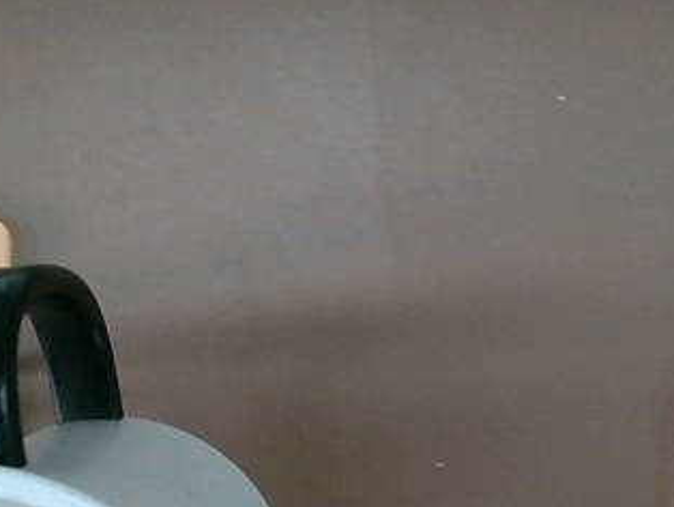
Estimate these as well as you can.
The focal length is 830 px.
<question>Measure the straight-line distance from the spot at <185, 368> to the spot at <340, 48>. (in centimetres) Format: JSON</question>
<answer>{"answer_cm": 20.1}</answer>
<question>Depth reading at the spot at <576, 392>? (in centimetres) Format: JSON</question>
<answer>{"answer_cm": 49.8}</answer>
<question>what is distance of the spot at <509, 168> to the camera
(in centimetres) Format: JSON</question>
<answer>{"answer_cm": 49.0}</answer>
